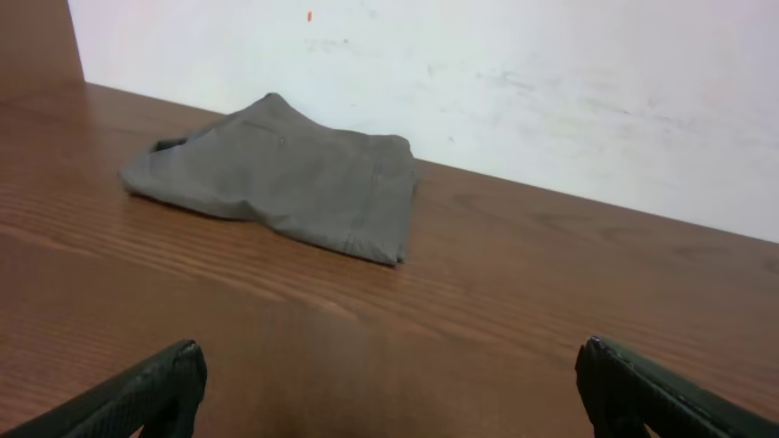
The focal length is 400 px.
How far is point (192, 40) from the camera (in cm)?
55.2
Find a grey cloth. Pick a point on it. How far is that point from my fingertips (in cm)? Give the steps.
Where the fingertips would meet: pixel (388, 359), depth ~ 9.5 cm
Grey cloth: pixel (272, 169), depth ~ 42.9 cm
Forward = object depth - fingertip depth = 42.9 - 9.5 = 33.4 cm
Right of the fingertips ~ -13.0 cm
Down from the fingertips ~ -8.8 cm
Straight-line distance = sqrt(forward**2 + right**2 + down**2) = sqrt(33.4**2 + (-13.0)**2 + (-8.8)**2) = 36.9 cm
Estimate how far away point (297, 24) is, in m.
0.527
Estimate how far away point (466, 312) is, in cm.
35.2
